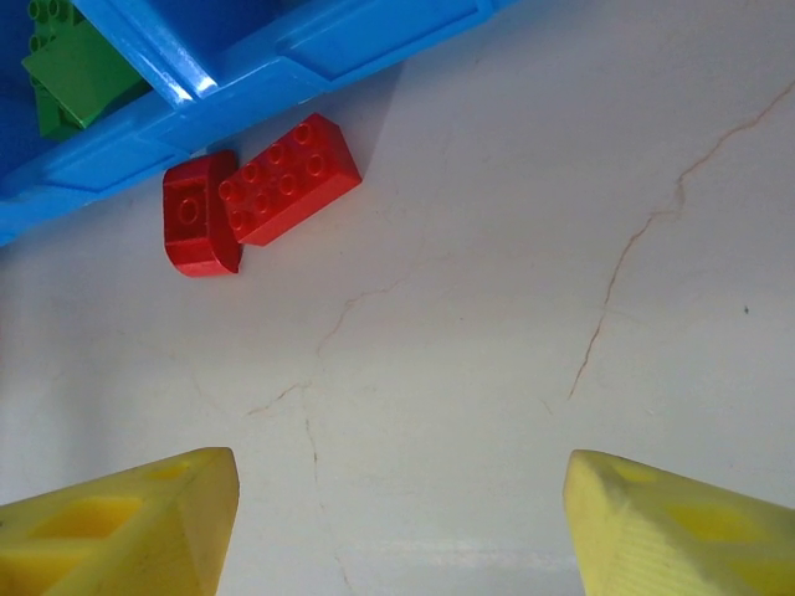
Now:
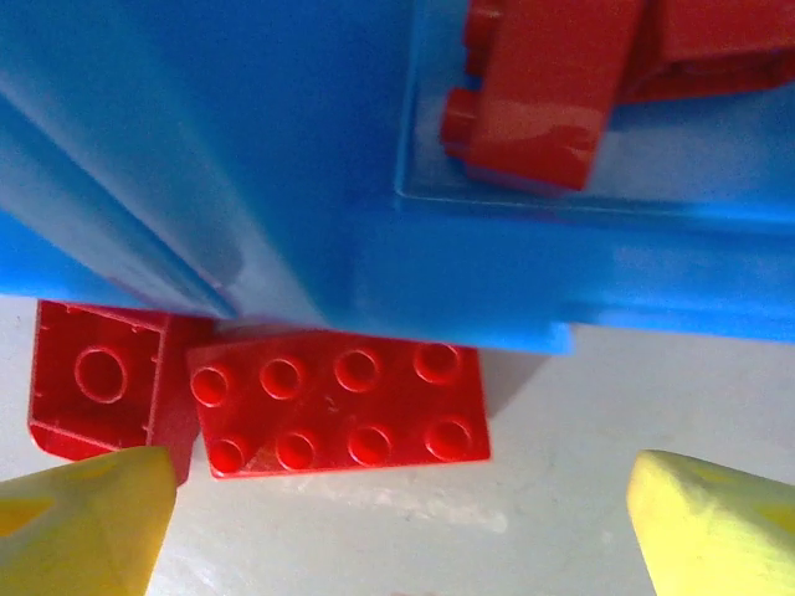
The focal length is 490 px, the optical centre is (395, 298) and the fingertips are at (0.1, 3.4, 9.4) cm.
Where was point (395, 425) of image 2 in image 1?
[295, 170]
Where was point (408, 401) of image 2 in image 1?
[297, 157]
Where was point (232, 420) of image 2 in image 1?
[237, 202]
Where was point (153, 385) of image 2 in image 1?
[206, 204]
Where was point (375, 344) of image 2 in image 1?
[279, 138]
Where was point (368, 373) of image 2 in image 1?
[279, 151]
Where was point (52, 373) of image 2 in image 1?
[170, 218]
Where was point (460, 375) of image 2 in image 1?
[312, 134]
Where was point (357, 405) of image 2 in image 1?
[279, 169]
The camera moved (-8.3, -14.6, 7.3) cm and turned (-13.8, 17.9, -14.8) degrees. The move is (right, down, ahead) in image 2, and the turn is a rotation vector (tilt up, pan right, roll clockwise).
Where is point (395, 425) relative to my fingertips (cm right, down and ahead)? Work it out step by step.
In image 1: (295, 170)
Lens distortion: small
With the camera's turn undone = (295, 170) rotated by (13.8, -17.9, 14.8) degrees = (162, -43)
Shift in y = -43 - 425 = -468 px
Pixels from centre = -43 - 298 = -341 px
Depth = (focal length · move down - pixels from centre · move ahead) / shift = (490 · (-14.6) - (-341) · 7.3) / (-468) = (-7154 - (-2489.3)) / (-468) = -4664.7 / (-468) = 10.0 cm
Right of the camera = (x - centre x) · depth / focal length = (395 - 395) · 10.0 / 490 = 0.0 cm
Down from the camera = (y - centre y) · depth / focal length = (425 - 298) · 10.0 / 490 = 2.6 cm
From the fingertips = (right, down, depth) - fingertips = (0.0, 2.6, 10.0) - (0.1, 3.4, 9.4) = (-0.1, -0.8, 0.6) cm
Between the fingers? maybe
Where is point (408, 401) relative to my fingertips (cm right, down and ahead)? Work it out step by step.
In image 1: (297, 157)
Lens distortion: small
With the camera's turn undone = (297, 157) rotated by (13.8, -17.9, 14.8) degrees = (168, -59)
Shift in y = -59 - 401 = -460 px
Pixels from centre = -59 - 298 = -357 px
Depth = (focal length · move down - pixels from centre · move ahead) / shift = (490 · (-14.6) - (-357) · 7.3) / (-460) = (-7154 - (-2606.1)) / (-460) = -4547.9 / (-460) = 9.9 cm
Right of the camera = (x - centre x) · depth / focal length = (408 - 395) · 9.9 / 490 = 0.3 cm
Down from the camera = (y - centre y) · depth / focal length = (401 - 298) · 9.9 / 490 = 2.1 cm
From the fingertips = (right, down, depth) - fingertips = (0.3, 2.1, 9.9) - (0.1, 3.4, 9.4) = (0.2, -1.3, 0.5) cm
Between the fingers? maybe
